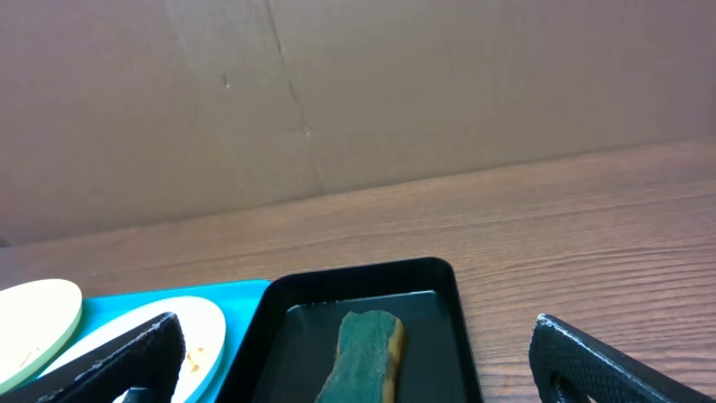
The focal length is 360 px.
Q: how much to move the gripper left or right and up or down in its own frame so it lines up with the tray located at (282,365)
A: To center the tray located at (282,365) on the tool axis, the gripper moves 0.066 meters to the left and 0.197 meters down.
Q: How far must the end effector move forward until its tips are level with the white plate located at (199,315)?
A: 0.226 meters in the pointing direction.
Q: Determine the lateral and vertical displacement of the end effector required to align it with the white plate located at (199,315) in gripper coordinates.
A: Move 0.167 meters to the left and 0.200 meters down.
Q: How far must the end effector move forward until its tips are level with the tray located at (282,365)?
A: 0.160 meters in the pointing direction.
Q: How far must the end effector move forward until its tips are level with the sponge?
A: 0.155 meters in the pointing direction.
